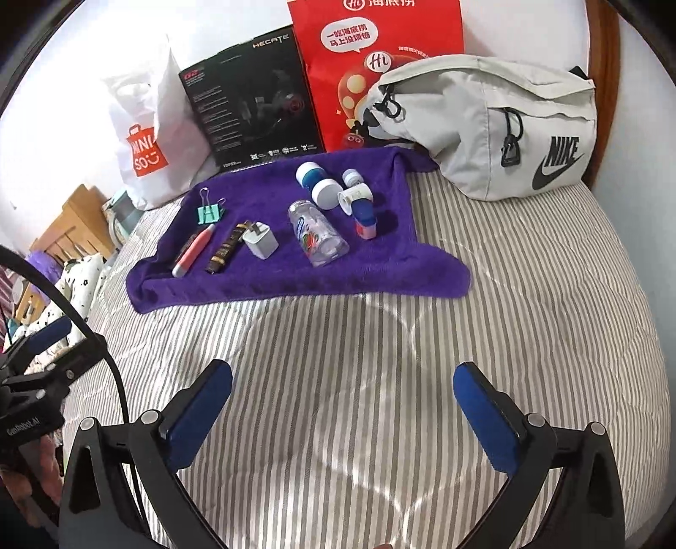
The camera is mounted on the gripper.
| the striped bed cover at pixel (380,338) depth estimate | 8 in |
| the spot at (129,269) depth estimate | 14 in |
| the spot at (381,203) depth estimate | 12 in |
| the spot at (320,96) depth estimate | 12 in |
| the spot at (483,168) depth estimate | 9 in |
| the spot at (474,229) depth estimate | 10 in |
